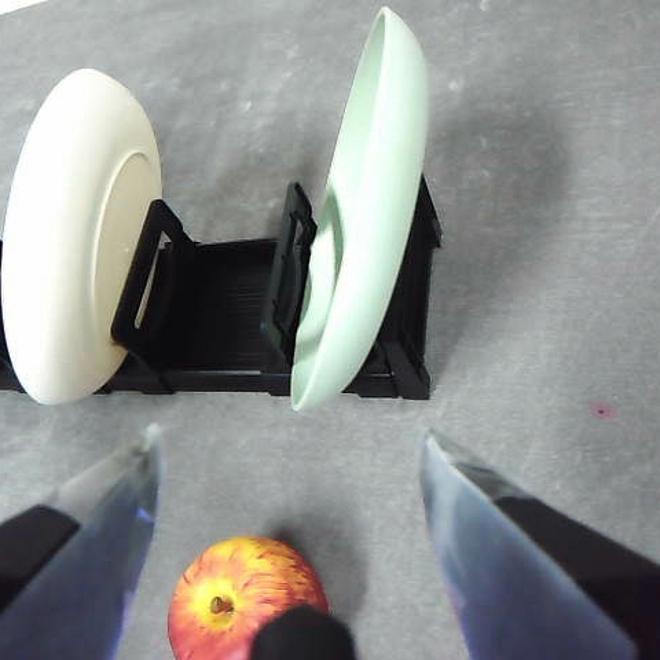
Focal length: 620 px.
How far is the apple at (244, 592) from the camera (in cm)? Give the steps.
True size: about 7.1 cm
Edge pixels: (168, 637), (303, 559)
Size in the image = sqrt((303 - 168)^2 + (637 - 559)^2) = 156 px
Distance = focal length * true size / size in the image = 620 * 7.1 / 156 = 28.2 cm
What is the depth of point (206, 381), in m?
0.407
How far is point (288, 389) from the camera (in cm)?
38.8
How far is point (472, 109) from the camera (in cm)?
44.6
